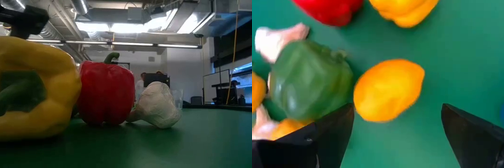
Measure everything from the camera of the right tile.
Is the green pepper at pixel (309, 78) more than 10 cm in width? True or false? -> false
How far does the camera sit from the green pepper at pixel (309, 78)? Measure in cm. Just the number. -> 14.4
